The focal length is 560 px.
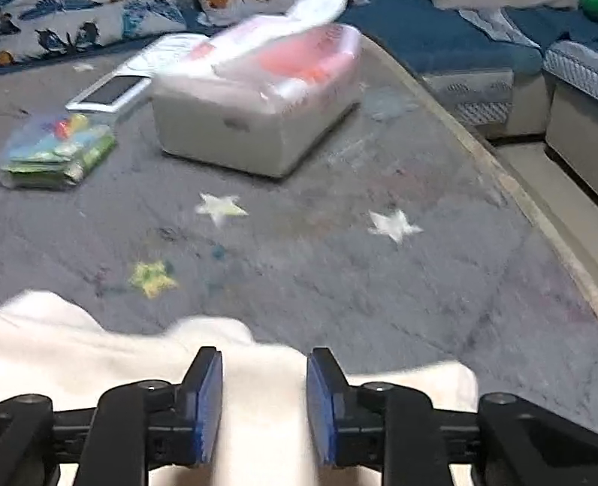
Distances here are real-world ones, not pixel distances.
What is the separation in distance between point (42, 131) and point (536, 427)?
1.120 feet

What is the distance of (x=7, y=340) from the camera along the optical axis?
0.584 ft

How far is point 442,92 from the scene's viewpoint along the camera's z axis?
1.474 meters

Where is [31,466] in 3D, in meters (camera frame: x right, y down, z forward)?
(-0.038, 0.033, 0.070)

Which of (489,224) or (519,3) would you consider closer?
(489,224)

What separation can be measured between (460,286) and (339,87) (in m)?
0.156

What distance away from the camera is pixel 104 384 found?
17.0cm

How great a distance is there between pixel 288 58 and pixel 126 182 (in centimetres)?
11.7

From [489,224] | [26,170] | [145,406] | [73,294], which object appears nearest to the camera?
[145,406]

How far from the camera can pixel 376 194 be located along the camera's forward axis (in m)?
0.295

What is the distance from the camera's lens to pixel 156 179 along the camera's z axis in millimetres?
313

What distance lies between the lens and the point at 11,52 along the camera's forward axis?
57.42 inches

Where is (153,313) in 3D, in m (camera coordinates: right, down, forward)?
(-0.061, 0.030, 0.230)

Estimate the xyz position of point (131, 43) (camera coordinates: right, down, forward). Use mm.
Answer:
(-489, -588, 1518)

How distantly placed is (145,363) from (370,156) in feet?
0.654

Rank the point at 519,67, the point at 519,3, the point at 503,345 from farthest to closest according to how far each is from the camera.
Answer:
the point at 519,3
the point at 519,67
the point at 503,345

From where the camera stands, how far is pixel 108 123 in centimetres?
34.7

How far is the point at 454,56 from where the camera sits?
144.3 centimetres

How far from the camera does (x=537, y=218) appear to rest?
274 millimetres

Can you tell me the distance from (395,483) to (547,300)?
7.35 inches

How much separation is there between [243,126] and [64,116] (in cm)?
14.8

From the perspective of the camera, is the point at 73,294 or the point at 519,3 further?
the point at 519,3
